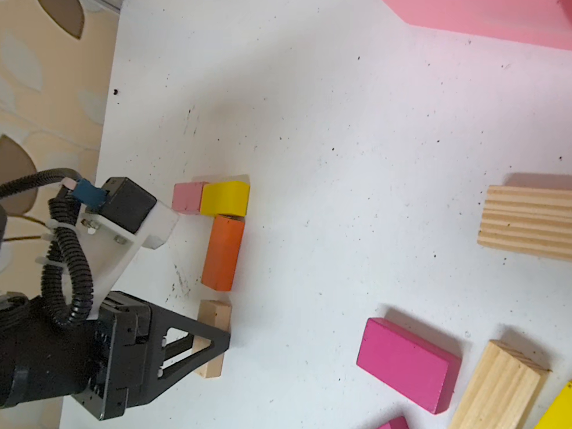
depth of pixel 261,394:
12.2 inches
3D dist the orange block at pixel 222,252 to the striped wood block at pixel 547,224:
10.7 inches
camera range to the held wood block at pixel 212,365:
13.9 inches
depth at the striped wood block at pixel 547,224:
6.1 inches
